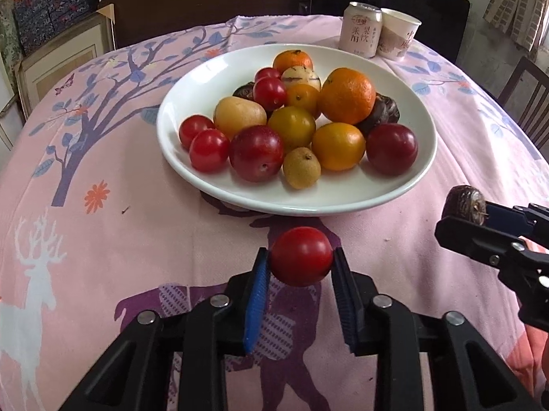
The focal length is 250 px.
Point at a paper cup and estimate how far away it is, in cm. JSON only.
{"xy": [399, 29], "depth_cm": 30.5}
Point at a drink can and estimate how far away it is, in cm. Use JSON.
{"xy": [361, 26], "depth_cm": 30.1}
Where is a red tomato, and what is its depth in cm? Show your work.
Pixel: (302, 253)
Opposite edges: (269, 262), (332, 251)
Size in pixels = sqrt((332 - 269)^2 + (262 - 251)^2) = 64 px
Physical size ≈ 3.0 cm
Distance from the camera = focal length * physical size / size in pixels = 250 * 3.0 / 64 = 11.7 cm
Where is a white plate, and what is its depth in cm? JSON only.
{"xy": [357, 189], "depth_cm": 18.1}
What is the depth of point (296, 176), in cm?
16.0
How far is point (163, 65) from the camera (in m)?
0.31
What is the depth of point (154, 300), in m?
0.13
